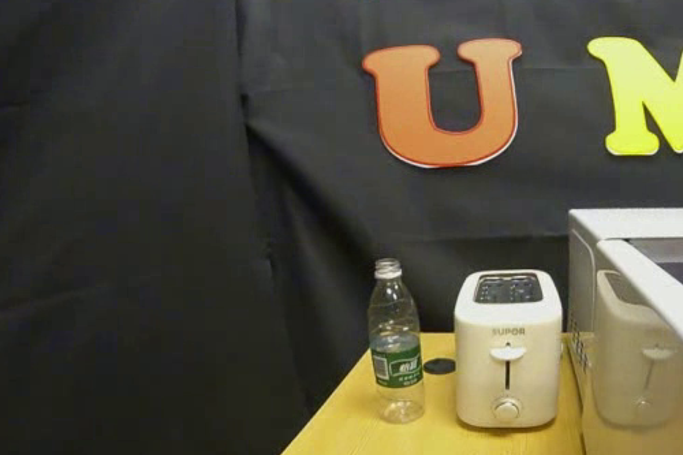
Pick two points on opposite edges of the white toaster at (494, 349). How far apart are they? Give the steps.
True size ≈ 11.2 cm
Edges: (456, 349), (560, 349)
Size in the image = 560 - 456 = 104 px
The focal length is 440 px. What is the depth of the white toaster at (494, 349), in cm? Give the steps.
Depth = focal length × true size / size in the image = 440 × 11.2 / 104 = 47.4 cm
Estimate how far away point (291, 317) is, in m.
0.885
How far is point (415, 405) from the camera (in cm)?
50.1
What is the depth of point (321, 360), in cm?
92.5
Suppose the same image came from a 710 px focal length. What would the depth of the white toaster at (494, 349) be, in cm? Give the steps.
Depth = focal length × true size / size in the image = 710 × 11.2 / 104 = 76.5 cm
